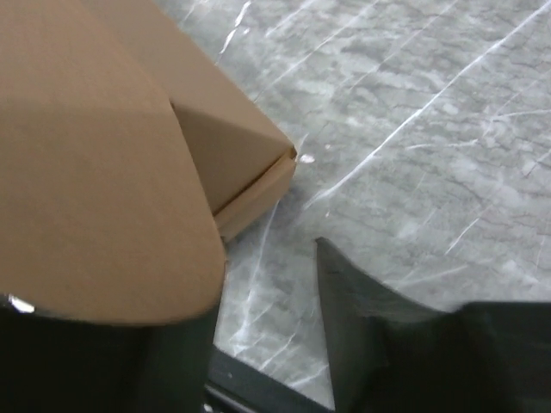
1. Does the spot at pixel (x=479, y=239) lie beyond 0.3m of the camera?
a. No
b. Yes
a.
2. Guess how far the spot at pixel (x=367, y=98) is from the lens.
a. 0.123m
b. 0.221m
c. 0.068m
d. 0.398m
b.
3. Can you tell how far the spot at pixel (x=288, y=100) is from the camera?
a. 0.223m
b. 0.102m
a.
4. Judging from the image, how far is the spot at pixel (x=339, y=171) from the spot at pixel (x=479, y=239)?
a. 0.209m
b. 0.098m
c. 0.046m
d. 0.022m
b.
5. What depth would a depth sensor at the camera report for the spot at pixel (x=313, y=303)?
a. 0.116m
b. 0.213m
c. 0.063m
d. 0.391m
b.
